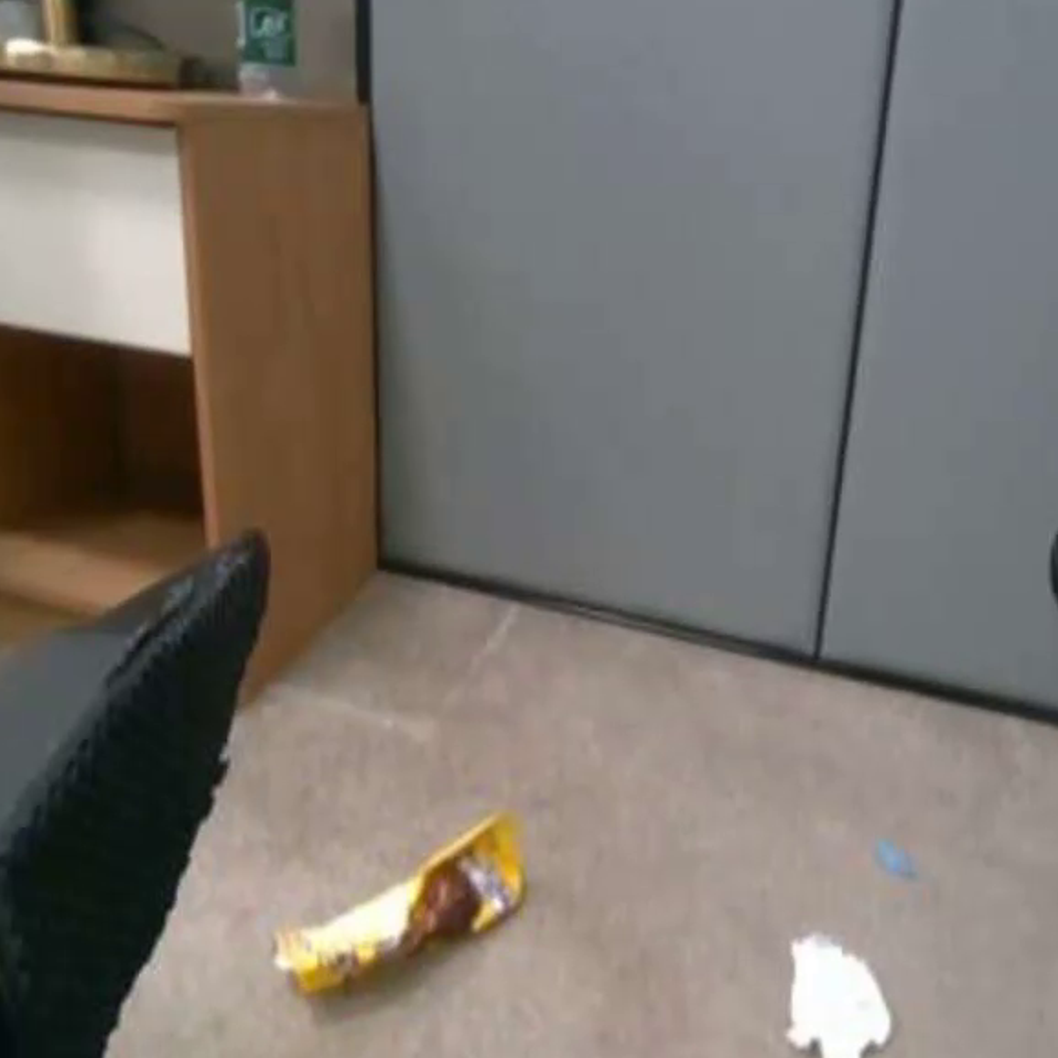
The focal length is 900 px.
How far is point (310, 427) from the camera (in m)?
0.981
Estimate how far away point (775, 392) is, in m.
0.966
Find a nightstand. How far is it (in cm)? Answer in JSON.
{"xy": [118, 280], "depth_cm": 79.5}
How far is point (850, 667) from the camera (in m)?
1.023
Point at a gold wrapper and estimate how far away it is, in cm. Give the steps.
Position in the image: (465, 890)
Edge pixels: (292, 979), (518, 857)
Span in pixels = √((518 - 292)² + (979 - 857)²) = 257 px
Physical span ≈ 18.2 cm
Distance from the camera = focal length · physical span / span in pixels = 900 · 18.2 / 257 = 63.7 cm
